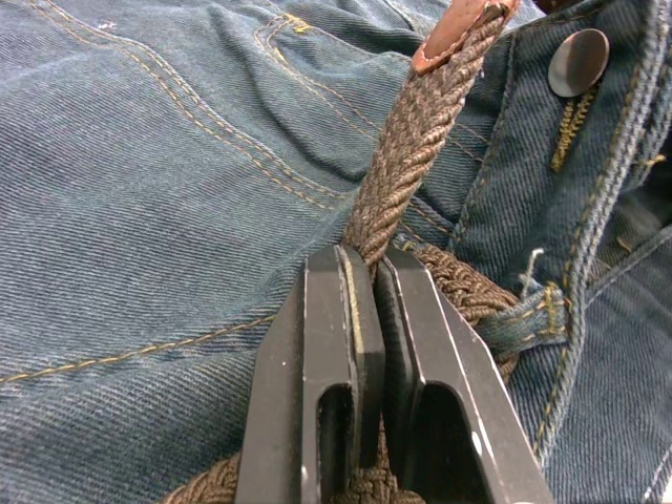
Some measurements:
Prompt: Is the spot at pixel <300, 293> at a shallower depth than the spot at pixel <237, 334>? Write 1 for yes and 0 for no.
Response: 1

Prompt: Tell me the distance between the braided belt at pixel <411, 159> and the spot at pixel <300, 293>.
Response: About 3.4 cm

Prompt: Which one is less deep in the scene, the spot at pixel <531, 103> or the spot at pixel <499, 352>?
Response: The spot at pixel <499, 352>

Prompt: what depth is the braided belt at pixel <411, 159> at
Response: About 8.1 cm

